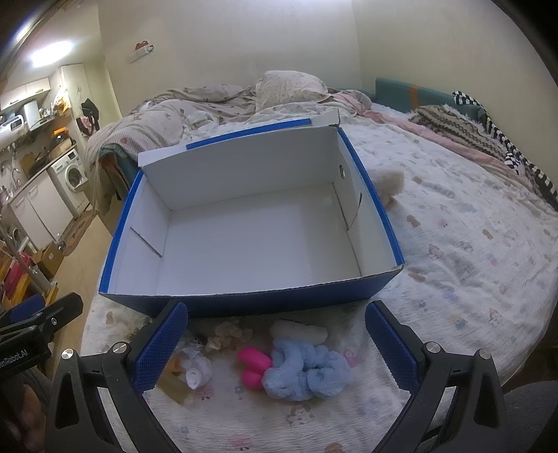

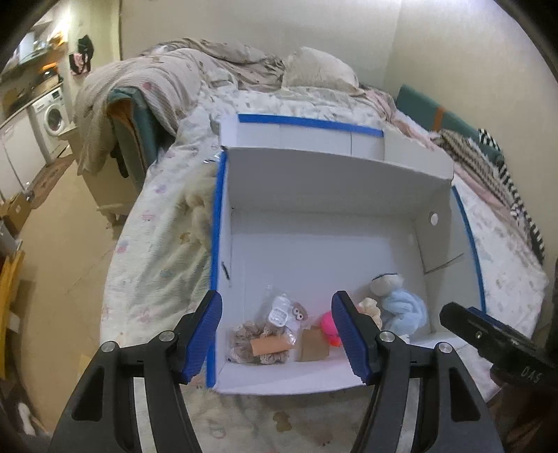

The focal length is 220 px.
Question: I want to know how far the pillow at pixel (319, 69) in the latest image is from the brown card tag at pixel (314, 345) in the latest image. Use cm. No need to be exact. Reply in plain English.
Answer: Around 120 cm.

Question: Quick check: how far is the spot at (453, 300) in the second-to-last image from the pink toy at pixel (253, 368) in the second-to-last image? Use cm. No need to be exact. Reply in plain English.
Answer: 28 cm

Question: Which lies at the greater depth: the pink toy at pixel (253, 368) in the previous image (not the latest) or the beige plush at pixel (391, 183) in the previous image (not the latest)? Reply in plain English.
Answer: The beige plush is more distant.

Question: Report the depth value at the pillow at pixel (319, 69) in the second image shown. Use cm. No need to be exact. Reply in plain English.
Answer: The depth is 86 cm.

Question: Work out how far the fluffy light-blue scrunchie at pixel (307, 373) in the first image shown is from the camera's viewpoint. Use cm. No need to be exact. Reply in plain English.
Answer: Approximately 18 cm.

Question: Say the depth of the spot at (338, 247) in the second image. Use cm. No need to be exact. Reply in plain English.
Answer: Close to 31 cm.

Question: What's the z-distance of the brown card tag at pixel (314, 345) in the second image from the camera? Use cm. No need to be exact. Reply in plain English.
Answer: 24 cm or so.

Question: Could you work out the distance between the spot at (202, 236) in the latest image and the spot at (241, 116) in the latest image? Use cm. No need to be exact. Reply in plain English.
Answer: It comes to 27 cm.

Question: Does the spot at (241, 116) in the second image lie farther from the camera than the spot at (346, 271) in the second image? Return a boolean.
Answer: True

